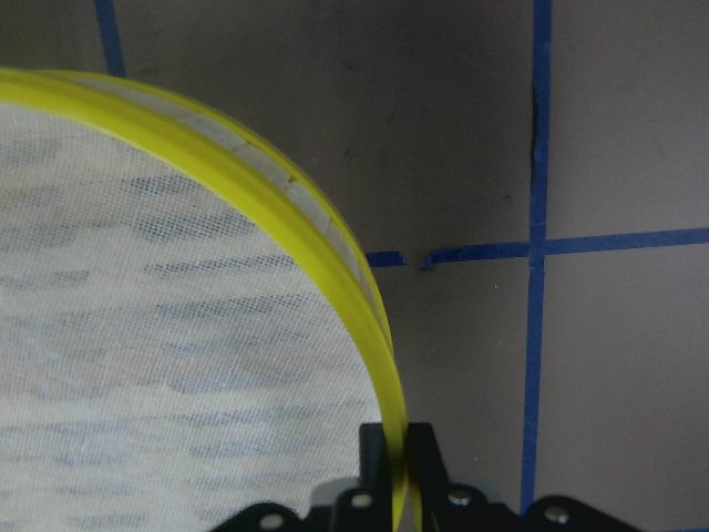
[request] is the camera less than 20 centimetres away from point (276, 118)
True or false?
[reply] false
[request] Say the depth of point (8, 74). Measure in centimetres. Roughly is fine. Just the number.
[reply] 12
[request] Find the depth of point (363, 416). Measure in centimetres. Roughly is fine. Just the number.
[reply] 18
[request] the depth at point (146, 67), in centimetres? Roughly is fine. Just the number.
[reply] 28
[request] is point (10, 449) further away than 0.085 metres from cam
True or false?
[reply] true
